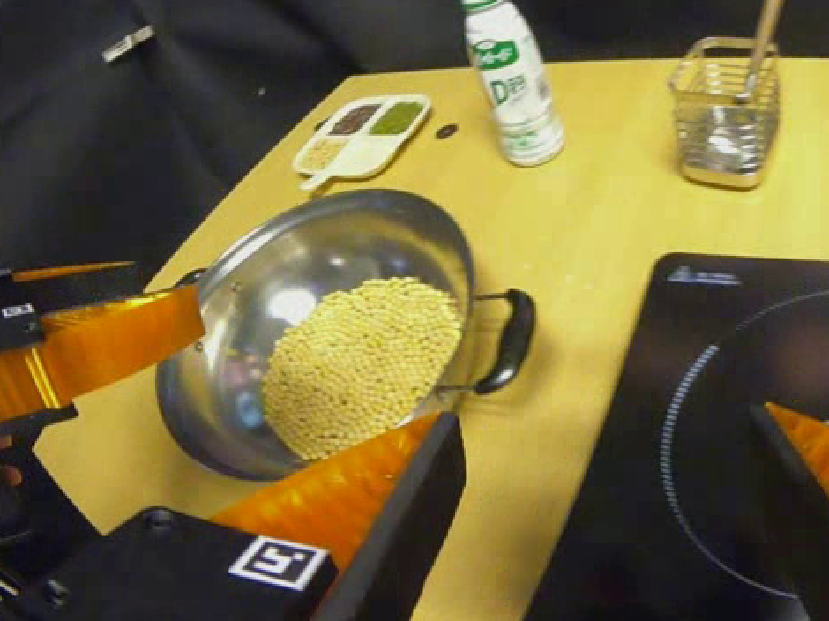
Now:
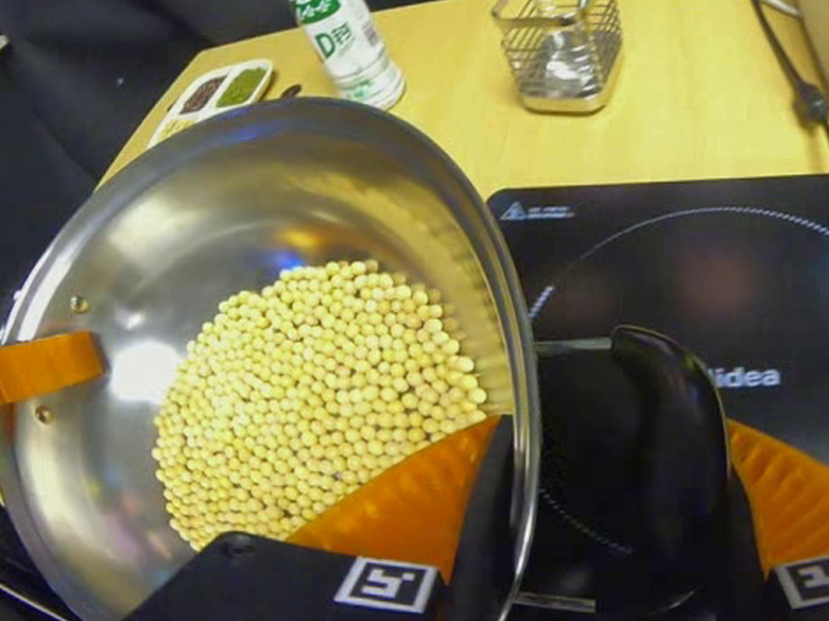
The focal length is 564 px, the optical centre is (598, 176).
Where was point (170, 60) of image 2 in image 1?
[321, 80]
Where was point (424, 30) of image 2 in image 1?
[586, 87]
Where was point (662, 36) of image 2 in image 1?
[817, 119]
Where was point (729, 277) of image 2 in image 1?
out of view
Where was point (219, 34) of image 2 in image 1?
[374, 62]
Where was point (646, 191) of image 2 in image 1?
[806, 268]
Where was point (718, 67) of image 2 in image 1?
out of view
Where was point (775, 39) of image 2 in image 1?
out of view
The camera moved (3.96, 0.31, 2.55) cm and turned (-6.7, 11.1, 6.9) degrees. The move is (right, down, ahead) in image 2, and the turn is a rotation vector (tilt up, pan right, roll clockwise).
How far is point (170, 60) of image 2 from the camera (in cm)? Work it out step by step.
Match in image 1: (321, 80)
Lens distortion: too large to triangulate
Depth by eye ≈ 72.4 cm
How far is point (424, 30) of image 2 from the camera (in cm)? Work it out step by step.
Match in image 1: (586, 87)
Lens distortion: too large to triangulate
Depth by eye ≈ 61.7 cm
